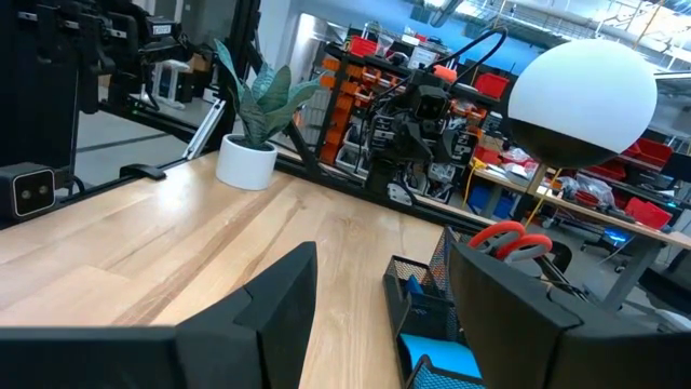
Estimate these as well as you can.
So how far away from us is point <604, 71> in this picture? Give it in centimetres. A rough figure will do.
49

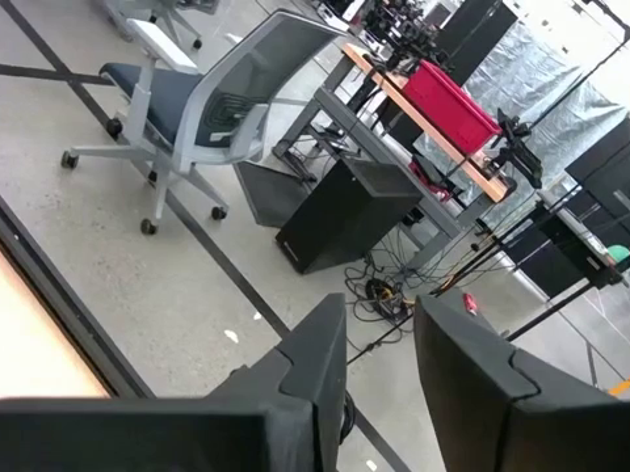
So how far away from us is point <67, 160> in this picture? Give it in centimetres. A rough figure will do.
163

